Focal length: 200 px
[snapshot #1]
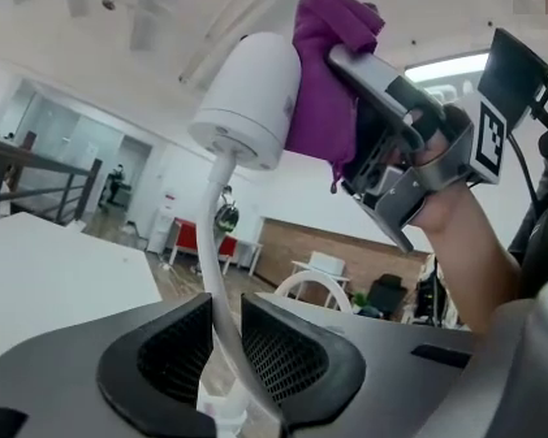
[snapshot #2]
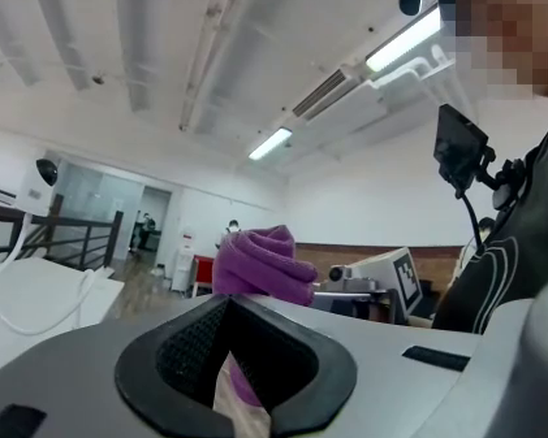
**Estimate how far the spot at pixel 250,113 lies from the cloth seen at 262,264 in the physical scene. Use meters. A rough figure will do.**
approx. 4.0 meters

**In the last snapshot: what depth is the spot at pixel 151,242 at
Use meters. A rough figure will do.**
approx. 5.3 meters

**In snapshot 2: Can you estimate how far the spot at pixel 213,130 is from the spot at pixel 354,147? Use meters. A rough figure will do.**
approx. 3.0 meters

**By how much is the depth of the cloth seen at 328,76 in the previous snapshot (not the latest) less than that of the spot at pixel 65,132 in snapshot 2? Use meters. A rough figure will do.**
2.4 meters

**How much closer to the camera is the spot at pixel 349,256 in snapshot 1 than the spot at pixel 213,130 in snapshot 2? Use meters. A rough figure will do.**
0.6 meters

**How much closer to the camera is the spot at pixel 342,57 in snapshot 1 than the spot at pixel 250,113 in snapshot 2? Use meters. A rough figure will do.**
3.4 meters

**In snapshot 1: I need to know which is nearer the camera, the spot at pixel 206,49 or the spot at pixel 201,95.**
the spot at pixel 206,49

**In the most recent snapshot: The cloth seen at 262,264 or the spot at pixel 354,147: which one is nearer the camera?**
the cloth seen at 262,264

